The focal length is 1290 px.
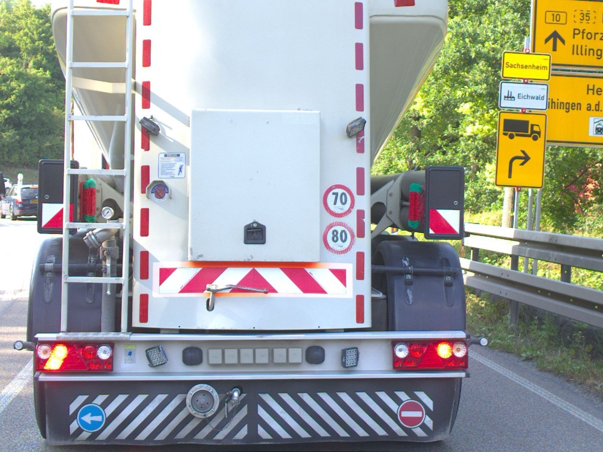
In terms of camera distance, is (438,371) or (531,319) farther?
(531,319)

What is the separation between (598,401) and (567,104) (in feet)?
27.8

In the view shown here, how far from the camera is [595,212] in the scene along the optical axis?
30796 millimetres

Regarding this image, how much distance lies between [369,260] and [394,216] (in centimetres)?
175

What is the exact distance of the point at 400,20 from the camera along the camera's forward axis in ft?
24.8

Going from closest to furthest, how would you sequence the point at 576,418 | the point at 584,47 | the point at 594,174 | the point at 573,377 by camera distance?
the point at 576,418
the point at 573,377
the point at 584,47
the point at 594,174

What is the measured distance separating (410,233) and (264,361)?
1768 millimetres

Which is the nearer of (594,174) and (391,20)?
(391,20)

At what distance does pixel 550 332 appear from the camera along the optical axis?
13321 mm

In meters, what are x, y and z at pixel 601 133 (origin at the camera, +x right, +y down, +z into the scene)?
(4.09, -1.25, 17.62)

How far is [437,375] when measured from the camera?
716cm

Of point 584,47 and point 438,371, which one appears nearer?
point 438,371

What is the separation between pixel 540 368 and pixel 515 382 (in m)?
0.83

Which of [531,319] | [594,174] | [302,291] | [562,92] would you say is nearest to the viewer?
[302,291]

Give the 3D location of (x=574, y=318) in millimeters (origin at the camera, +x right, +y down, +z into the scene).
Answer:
(2461, 832, 11643)

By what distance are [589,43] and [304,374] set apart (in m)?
11.6

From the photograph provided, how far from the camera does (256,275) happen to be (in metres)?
7.12

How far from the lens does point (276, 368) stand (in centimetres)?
723

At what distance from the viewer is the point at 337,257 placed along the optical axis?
23.7 ft

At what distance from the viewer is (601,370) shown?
10384mm

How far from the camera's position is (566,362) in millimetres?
11230

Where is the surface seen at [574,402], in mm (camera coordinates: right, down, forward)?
(2078, 1335, 9860)

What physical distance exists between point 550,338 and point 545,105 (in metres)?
3.80
